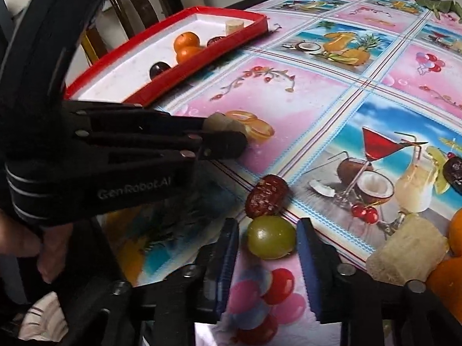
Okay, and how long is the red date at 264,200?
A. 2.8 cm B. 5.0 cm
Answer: A
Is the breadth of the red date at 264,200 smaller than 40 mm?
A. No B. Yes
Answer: B
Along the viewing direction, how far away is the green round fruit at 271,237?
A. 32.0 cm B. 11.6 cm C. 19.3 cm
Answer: B
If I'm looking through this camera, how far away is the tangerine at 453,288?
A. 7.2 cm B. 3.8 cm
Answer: A
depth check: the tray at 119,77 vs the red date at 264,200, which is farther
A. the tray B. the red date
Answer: A
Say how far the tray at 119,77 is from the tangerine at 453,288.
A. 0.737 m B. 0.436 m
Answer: B
